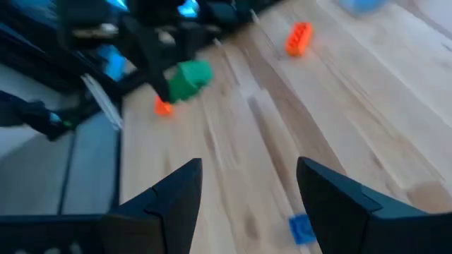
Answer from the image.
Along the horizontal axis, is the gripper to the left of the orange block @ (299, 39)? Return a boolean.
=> True
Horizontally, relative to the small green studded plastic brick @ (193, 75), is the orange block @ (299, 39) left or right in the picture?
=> Right
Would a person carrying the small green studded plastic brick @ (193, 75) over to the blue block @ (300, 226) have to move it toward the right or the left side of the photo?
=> Right
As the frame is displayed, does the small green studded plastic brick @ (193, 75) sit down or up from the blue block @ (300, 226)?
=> Up
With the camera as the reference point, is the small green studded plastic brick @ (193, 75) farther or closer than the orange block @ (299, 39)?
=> Closer
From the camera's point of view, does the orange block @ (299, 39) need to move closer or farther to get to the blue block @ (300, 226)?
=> Closer
